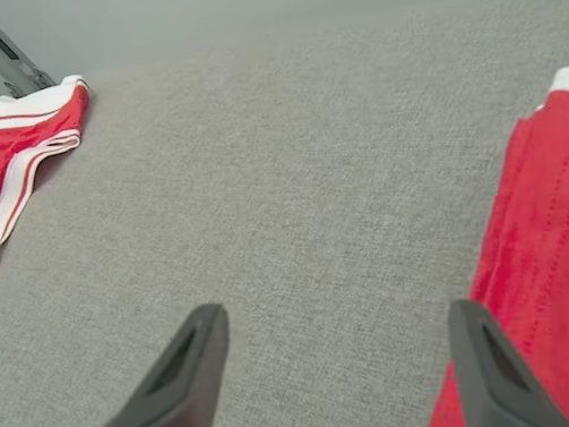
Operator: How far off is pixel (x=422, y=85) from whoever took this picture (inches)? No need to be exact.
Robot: Approx. 12 in.
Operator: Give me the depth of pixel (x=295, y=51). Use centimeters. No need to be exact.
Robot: Approx. 42 cm.
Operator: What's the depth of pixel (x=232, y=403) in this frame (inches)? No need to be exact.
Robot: Approx. 9 in.
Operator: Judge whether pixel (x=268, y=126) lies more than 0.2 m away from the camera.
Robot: Yes.
